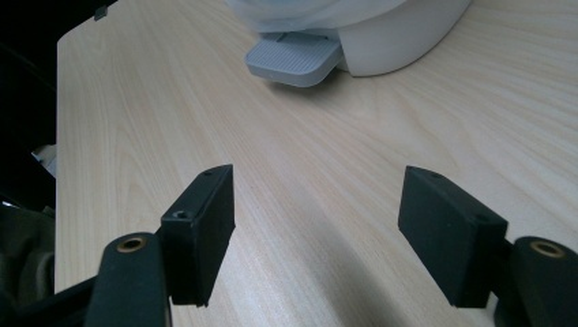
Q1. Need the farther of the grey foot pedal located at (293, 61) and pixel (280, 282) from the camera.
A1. My answer is the grey foot pedal located at (293, 61).

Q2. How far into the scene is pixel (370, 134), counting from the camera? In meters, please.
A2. Estimated at 0.178 m.

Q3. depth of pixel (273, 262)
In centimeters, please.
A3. Its depth is about 15.3 cm.

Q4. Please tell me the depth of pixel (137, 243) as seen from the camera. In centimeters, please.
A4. Roughly 6.7 cm.

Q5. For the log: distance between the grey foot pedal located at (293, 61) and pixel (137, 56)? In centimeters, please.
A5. Roughly 24.9 cm.

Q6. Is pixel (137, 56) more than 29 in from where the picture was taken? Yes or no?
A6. No

